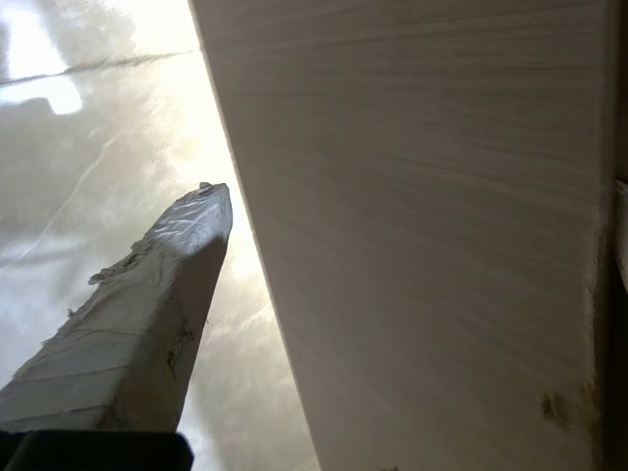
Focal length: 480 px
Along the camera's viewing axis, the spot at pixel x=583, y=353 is 116mm out.
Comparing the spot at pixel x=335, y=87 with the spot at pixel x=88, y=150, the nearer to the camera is the spot at pixel x=335, y=87.
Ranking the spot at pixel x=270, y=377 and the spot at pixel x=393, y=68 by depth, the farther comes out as the spot at pixel x=270, y=377.
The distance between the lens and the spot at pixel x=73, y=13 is 390mm.
